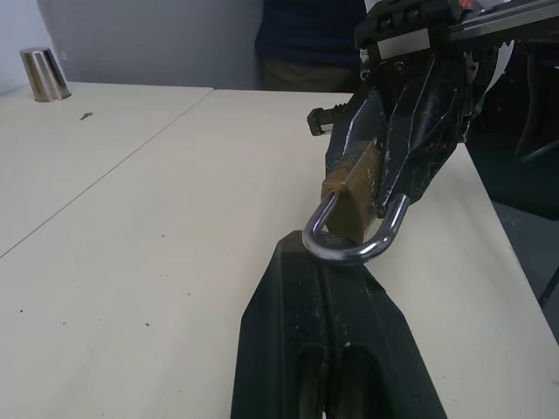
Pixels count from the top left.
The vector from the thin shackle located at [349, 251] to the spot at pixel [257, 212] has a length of 22.9 centimeters.
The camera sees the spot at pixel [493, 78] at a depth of 12.7 centimeters.
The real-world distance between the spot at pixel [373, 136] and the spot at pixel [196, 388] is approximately 15.1 centimeters.
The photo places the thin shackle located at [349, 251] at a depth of 7.2 centimeters.
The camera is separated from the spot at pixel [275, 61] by 85.7 centimeters.
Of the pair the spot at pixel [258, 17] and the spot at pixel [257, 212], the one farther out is the spot at pixel [258, 17].
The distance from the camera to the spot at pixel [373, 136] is 12.2 centimeters.
